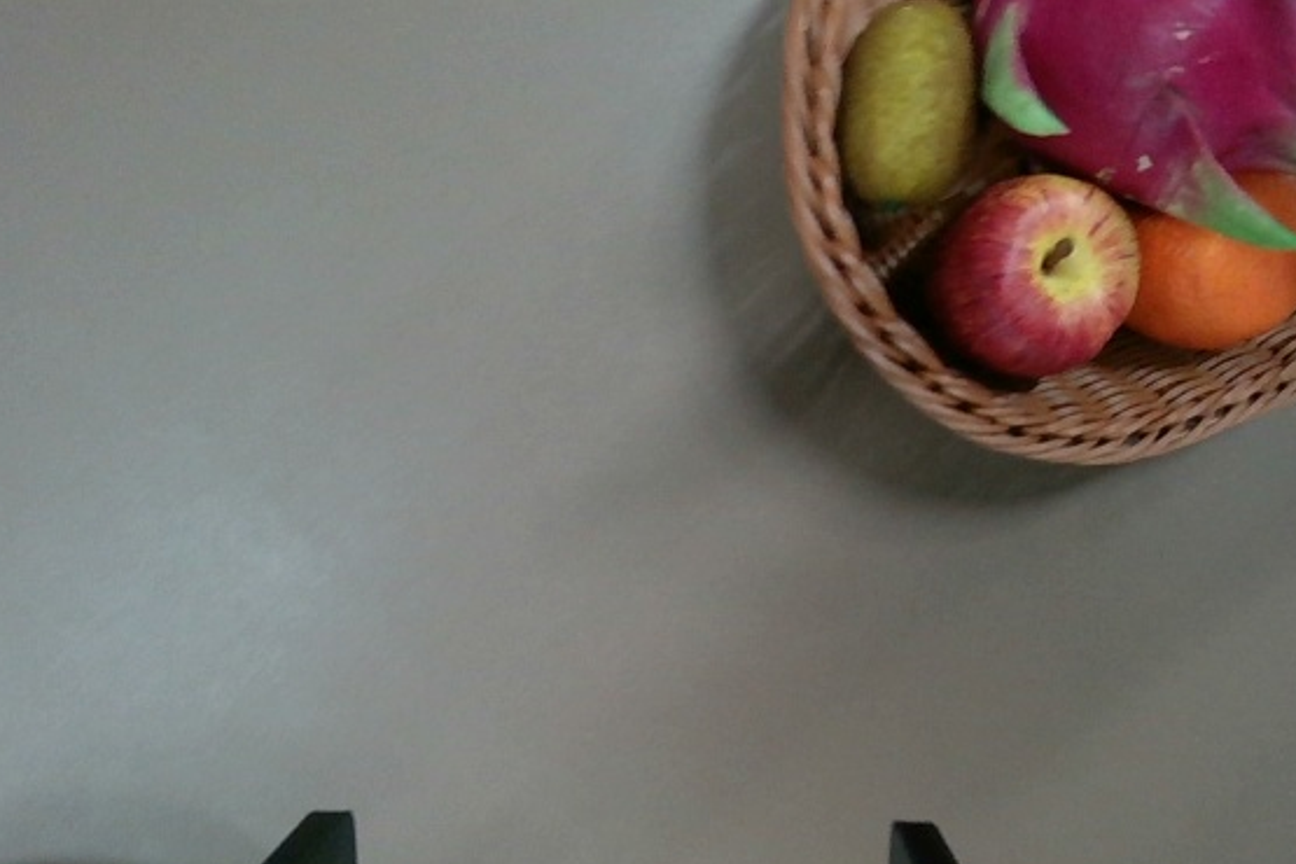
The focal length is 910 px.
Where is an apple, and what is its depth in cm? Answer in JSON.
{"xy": [1033, 281], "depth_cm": 31.1}
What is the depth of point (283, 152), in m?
0.341
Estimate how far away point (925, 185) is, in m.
0.317
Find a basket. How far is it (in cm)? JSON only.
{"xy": [1143, 402], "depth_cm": 34.6}
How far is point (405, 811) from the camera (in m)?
0.388
